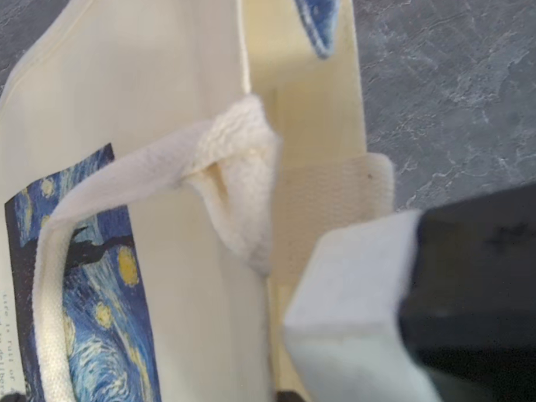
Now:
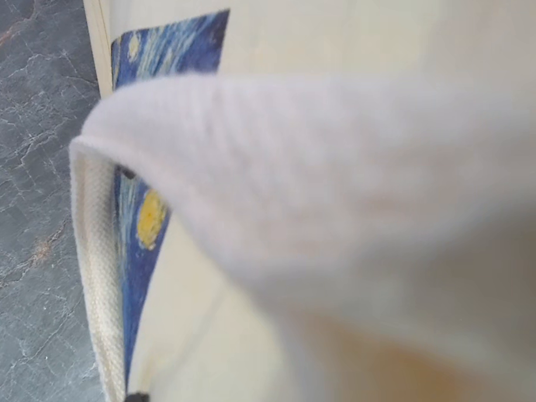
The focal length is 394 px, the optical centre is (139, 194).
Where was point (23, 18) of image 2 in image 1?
out of view
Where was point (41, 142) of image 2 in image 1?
out of view
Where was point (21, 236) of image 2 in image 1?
out of view
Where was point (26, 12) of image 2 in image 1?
out of view
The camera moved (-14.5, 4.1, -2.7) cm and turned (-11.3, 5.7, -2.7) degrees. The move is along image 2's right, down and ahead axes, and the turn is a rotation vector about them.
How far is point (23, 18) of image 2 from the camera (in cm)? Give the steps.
In image 1: out of view, so can't triangulate
Depth by eye: about 35.5 cm
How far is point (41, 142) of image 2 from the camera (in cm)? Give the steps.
In image 1: out of view, so can't triangulate
Depth by eye: about 35.1 cm
